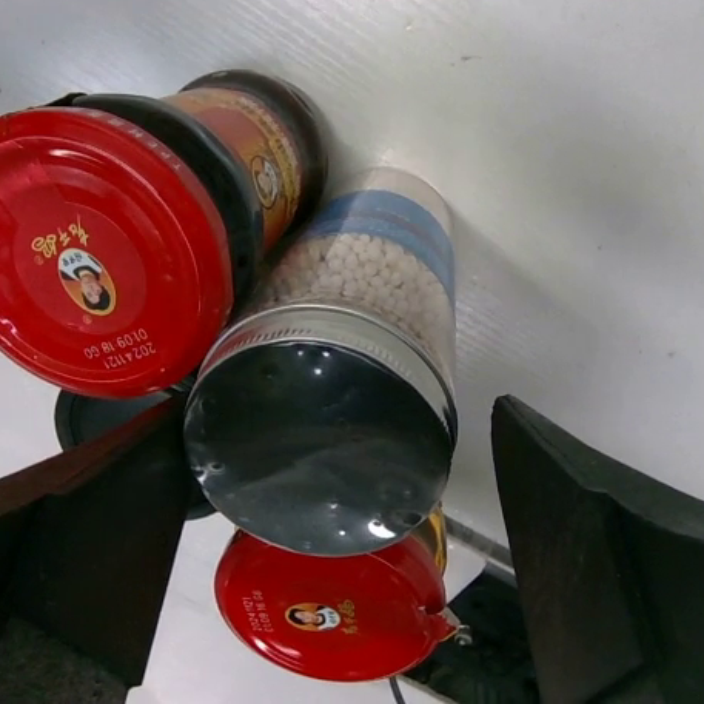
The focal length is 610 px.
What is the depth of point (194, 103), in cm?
16.5
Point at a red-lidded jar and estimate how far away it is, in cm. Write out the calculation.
Pixel: (105, 227)
Edges: (115, 96), (158, 388)
Span in the image = sqrt((158 - 115)**2 + (388 - 96)**2) = 295 px
Real span ~ 6.5 cm
Depth = focal length * real span / span in the image = 610 * 6.5 / 295 = 13.4 cm
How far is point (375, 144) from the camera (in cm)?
23.8
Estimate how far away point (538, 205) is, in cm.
24.0
